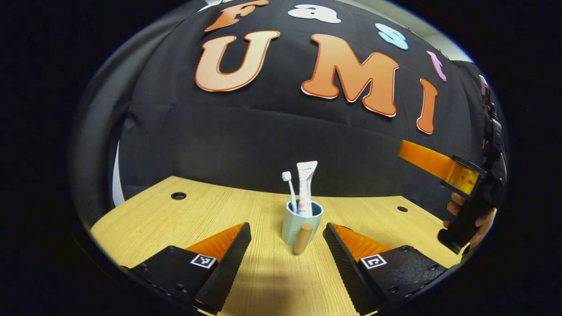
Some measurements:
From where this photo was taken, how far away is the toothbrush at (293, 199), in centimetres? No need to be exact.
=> 30 cm
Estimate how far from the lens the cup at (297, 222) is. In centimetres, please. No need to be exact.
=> 27 cm
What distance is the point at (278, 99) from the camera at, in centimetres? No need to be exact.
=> 44 cm
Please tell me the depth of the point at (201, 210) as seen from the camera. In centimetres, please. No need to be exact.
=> 36 cm
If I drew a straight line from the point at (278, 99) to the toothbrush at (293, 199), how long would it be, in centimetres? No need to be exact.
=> 35 cm
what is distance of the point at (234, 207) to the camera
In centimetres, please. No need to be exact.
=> 42 cm
